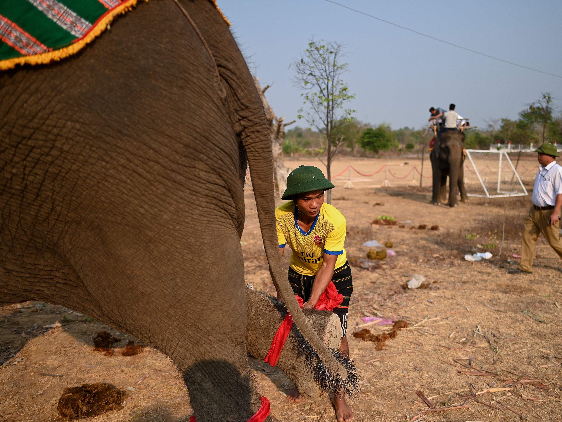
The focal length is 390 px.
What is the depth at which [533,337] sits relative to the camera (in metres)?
3.90

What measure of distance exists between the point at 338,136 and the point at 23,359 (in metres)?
9.55

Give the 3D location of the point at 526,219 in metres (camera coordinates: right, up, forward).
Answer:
(3.66, -0.13, 5.73)

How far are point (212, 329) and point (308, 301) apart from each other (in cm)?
113

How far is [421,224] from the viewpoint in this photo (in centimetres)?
971

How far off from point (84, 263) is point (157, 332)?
17.6 inches

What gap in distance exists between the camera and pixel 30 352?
3.77 metres

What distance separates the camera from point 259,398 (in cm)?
212

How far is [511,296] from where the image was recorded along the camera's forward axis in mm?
5020

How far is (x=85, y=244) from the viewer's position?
5.47ft

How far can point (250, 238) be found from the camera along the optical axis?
815cm

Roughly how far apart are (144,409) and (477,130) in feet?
274

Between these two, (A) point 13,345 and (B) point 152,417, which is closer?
(B) point 152,417

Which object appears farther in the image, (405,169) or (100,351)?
(405,169)

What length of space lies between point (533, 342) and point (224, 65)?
3.94 metres

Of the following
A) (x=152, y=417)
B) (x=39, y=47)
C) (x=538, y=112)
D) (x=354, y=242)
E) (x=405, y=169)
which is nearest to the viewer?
(x=39, y=47)

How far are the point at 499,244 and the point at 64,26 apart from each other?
8030 millimetres

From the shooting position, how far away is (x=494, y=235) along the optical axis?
7993 mm

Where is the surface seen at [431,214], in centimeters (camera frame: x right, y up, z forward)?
(458, -10, 1174)

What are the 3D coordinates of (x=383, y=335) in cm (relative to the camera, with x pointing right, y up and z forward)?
(105, -127, 396)

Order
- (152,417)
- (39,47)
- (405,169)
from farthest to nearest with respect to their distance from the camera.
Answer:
(405,169)
(152,417)
(39,47)

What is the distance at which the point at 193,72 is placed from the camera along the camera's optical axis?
1667 mm

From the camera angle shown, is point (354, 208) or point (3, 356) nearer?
point (3, 356)
